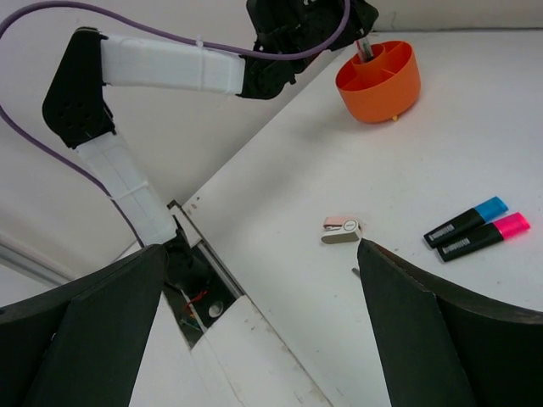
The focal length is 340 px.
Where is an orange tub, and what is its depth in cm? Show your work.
Pixel: (379, 80)
Edges: (339, 91), (419, 74)
Size in the image = sqrt((419 - 339)**2 + (91 - 74)**2) = 82 px
True size ~ 14.5 cm
Depth = focal length * true size / size in the image = 340 * 14.5 / 82 = 60.1 cm
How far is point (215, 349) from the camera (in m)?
0.532
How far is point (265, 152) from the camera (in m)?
0.814
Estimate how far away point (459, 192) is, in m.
0.482
